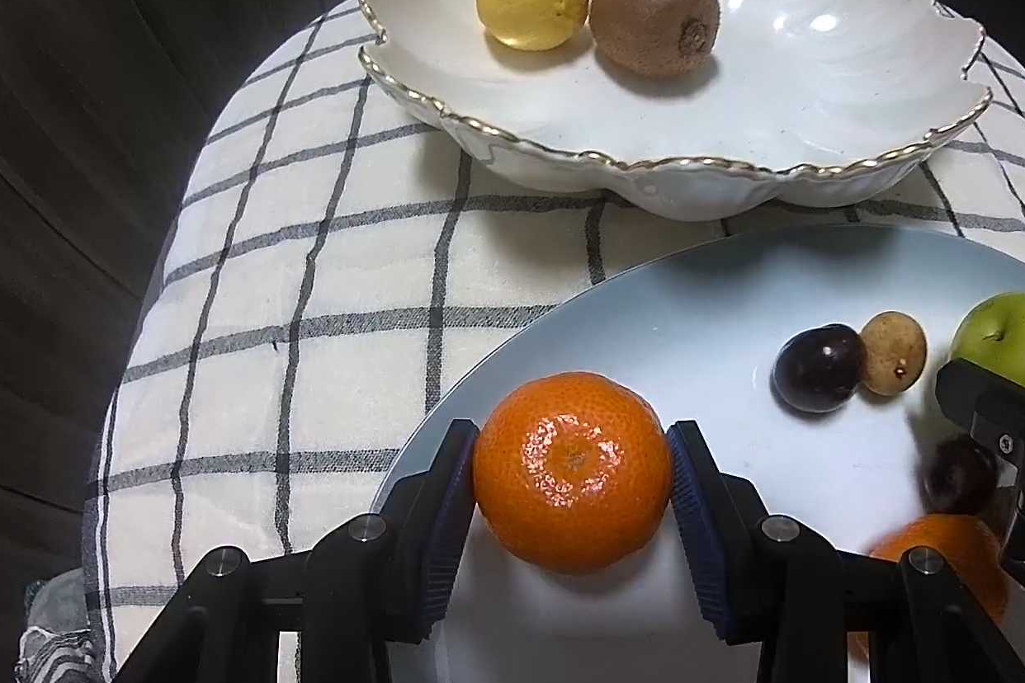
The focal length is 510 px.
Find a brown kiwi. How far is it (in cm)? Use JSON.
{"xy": [654, 17], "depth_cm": 18.9}
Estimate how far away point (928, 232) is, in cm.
15.7
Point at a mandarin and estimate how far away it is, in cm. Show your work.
Position in the image: (571, 457)
Opposite edges: (481, 510), (664, 434)
Span in the image = sqrt((664 - 481)^2 + (510 - 434)^2) = 198 px
Real span ≈ 4.2 cm
Depth = focal length * real span / span in the image = 510 * 4.2 / 198 = 10.8 cm
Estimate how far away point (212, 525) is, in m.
0.15
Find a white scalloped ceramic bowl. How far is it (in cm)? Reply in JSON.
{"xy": [833, 81], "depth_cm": 21.9}
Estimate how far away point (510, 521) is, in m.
0.10
